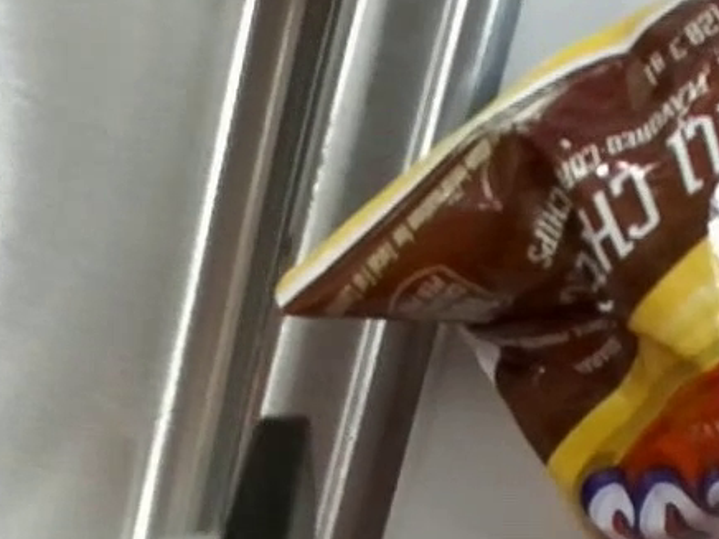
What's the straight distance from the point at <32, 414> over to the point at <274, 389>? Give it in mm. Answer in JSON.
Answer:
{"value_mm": 152}
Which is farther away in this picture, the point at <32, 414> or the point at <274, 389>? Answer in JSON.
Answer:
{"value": "point at <32, 414>"}
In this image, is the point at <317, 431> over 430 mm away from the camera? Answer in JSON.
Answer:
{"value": false}
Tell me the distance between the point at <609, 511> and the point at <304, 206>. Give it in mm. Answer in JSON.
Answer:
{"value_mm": 91}
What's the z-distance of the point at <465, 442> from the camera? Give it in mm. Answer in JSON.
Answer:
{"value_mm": 261}
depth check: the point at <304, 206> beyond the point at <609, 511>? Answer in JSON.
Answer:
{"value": true}
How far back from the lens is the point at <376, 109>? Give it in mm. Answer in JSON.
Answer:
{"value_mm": 247}
